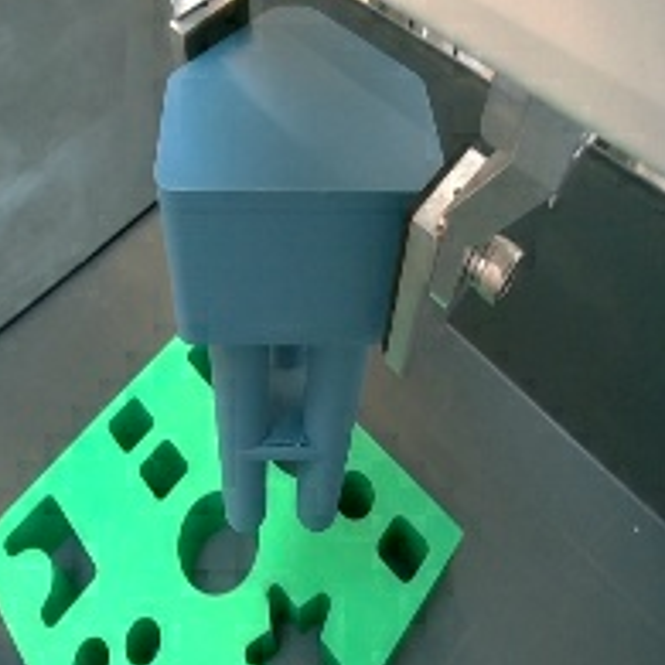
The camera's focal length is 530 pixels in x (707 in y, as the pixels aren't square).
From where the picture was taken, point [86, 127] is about 19.8 inches away.
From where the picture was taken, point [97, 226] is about 20.0 inches away.
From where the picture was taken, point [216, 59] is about 5.3 inches away.
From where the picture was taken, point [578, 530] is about 15.5 inches away.
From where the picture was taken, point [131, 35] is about 20.7 inches away.
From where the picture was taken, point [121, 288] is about 19.3 inches away.
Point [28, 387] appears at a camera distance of 17.3 inches.
